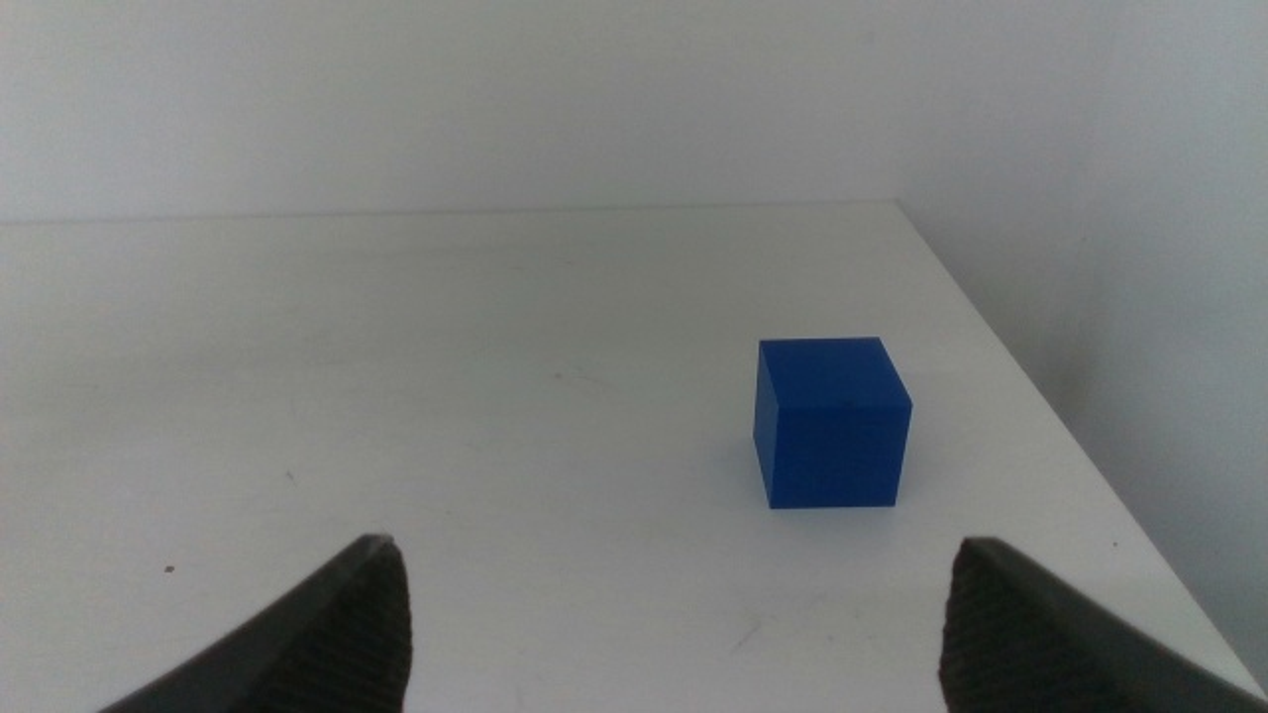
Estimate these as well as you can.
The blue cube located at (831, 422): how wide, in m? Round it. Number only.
0.06
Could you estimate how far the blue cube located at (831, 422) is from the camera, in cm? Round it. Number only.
34
